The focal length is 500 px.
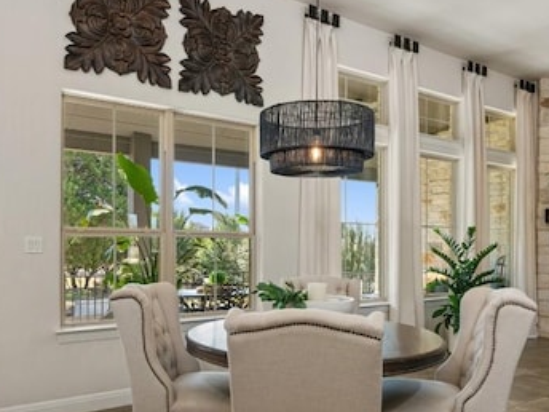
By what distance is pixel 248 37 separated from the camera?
448 cm

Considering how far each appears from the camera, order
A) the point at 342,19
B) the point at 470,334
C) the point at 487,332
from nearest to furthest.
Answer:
the point at 487,332
the point at 470,334
the point at 342,19

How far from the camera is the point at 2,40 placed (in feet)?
11.1

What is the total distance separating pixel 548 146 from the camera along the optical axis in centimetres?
703

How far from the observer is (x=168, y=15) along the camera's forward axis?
4.08 metres

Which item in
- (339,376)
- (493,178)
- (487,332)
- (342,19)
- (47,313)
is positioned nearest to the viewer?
(339,376)

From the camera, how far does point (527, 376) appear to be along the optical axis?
4.58 meters

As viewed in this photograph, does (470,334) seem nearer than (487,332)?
No

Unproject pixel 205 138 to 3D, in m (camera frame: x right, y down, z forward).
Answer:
(-0.60, -0.57, 4.35)

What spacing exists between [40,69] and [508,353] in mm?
3334

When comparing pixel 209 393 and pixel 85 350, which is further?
pixel 85 350

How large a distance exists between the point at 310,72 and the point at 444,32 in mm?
1733

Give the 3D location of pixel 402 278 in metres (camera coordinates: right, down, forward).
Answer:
(1.37, 0.79, 5.39)

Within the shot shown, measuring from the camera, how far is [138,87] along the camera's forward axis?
3912mm

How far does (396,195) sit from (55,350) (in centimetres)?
365

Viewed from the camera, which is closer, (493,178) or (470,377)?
(470,377)

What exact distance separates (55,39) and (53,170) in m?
0.91

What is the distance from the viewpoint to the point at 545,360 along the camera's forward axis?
5.24 metres

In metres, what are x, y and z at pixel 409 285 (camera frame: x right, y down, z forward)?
(1.44, 0.86, 5.42)

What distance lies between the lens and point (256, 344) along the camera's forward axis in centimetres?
166

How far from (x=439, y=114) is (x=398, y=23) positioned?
1.38 meters

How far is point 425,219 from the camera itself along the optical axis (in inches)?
241

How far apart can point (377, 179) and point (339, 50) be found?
1.41 meters
